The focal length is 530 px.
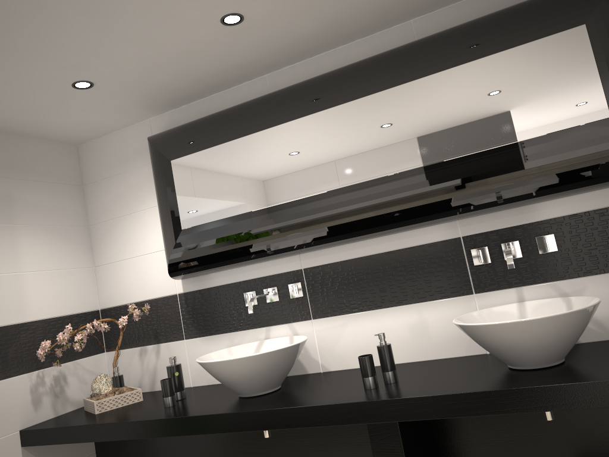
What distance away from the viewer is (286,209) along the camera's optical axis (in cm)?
264

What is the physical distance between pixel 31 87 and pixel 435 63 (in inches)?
77.3

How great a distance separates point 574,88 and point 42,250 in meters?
2.96

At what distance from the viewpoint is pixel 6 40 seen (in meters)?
2.17

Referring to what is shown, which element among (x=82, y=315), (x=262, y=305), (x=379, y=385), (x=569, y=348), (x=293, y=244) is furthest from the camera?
(x=82, y=315)

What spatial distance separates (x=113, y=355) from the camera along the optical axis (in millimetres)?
3401

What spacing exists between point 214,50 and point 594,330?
2169 mm

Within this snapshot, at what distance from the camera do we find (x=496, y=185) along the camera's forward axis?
2268 mm

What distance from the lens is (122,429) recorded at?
8.22 feet

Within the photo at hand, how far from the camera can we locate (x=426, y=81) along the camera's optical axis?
237 centimetres

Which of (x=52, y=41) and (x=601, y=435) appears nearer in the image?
(x=601, y=435)

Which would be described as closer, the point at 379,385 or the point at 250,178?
the point at 379,385

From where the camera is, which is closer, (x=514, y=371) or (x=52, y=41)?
(x=514, y=371)

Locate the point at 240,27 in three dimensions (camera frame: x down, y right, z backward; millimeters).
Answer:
(-845, -294, -2422)

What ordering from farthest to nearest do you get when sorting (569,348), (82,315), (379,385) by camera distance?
(82,315)
(379,385)
(569,348)

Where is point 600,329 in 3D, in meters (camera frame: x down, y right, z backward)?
(0.51, 1.28, -2.28)

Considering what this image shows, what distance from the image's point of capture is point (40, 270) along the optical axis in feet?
10.3

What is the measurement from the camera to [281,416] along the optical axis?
216 cm

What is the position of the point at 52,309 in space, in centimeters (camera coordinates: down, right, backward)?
(58, -150, -315)

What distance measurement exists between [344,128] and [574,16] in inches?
41.6

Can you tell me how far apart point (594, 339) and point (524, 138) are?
0.93 m

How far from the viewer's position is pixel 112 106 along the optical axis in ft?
10.0

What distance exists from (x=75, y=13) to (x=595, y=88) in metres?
2.07
